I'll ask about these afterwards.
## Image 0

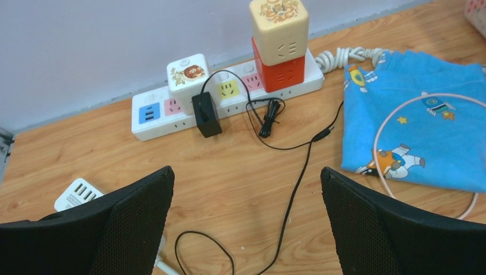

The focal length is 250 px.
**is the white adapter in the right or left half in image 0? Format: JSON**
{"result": "left"}

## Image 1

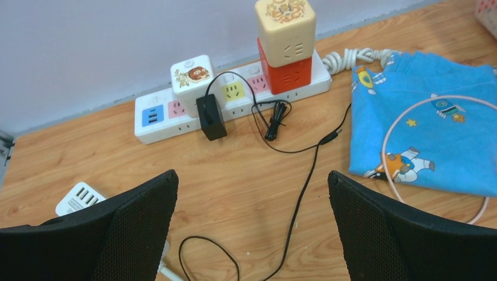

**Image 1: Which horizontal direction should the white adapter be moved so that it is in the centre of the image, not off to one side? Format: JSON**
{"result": "right"}

